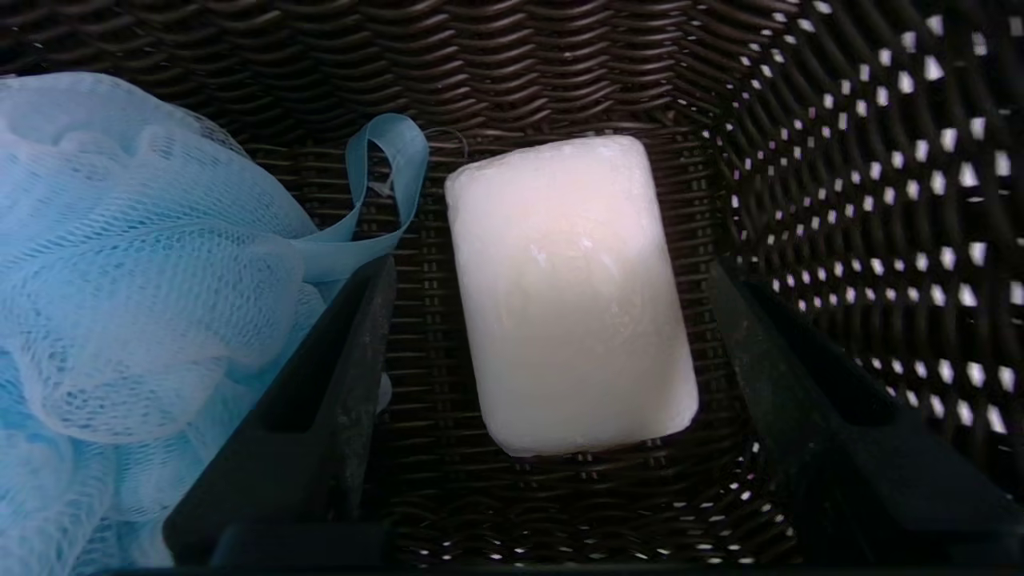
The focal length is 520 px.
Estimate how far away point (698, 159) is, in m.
0.17
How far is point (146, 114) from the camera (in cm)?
10.2
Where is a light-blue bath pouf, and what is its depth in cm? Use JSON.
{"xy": [128, 272], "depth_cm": 8.6}
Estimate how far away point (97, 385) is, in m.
0.08
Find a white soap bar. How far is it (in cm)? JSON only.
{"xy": [572, 291], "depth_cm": 14.1}
